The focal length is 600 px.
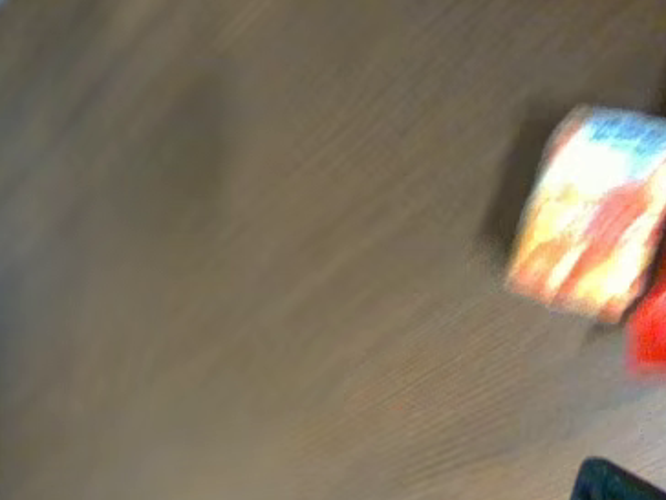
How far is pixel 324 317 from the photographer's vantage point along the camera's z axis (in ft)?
1.076

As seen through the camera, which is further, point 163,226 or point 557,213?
point 163,226

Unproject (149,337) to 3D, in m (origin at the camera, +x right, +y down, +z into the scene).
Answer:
(-0.114, 0.055, 0.358)

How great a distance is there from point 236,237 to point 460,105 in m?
0.141

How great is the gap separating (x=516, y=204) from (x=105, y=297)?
0.250 m

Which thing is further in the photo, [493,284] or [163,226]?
[163,226]

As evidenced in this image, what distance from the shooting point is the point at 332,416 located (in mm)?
326

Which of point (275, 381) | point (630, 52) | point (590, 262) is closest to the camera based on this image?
point (590, 262)

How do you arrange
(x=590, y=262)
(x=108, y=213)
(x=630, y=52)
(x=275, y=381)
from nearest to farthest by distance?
(x=590, y=262) < (x=630, y=52) < (x=275, y=381) < (x=108, y=213)

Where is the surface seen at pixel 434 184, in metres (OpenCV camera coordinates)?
(0.051, -0.034, 0.312)

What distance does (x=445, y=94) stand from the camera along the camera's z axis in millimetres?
311

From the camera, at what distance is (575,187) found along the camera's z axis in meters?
0.267

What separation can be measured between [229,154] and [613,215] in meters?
0.201

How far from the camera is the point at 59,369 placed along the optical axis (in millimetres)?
378

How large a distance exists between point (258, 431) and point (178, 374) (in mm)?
61

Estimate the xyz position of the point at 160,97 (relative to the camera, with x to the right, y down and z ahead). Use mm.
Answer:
(-106, -93, 357)

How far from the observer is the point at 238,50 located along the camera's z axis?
34.3 cm

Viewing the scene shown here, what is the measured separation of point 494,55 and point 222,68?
0.494ft

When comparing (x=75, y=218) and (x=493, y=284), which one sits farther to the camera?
(x=75, y=218)

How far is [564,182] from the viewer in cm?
26.9

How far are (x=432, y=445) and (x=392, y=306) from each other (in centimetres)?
7.5

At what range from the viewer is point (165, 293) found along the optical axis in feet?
1.166

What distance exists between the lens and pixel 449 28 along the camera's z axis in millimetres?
311
